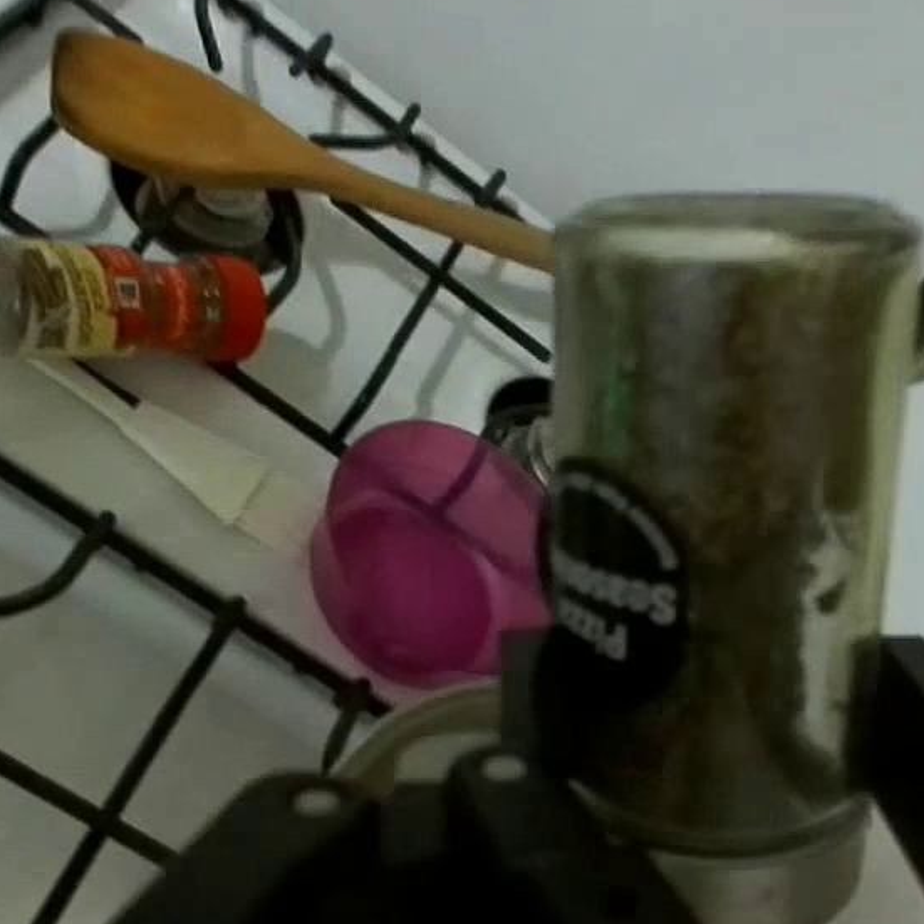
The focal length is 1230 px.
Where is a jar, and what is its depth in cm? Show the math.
Pixel: (726, 460)
Endpoints: (547, 556), (884, 576)
Size in pixels = √((884 - 547)² + (576 - 556)²) = 338 px
Real size ≈ 4.0 cm
Distance = focal length × real size / size in pixels = 1230 × 4.0 / 338 = 14.6 cm
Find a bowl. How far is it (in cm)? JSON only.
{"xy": [408, 715], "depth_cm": 38.2}
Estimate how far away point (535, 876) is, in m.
0.100
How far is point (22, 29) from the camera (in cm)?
58.3
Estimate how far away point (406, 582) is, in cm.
54.4
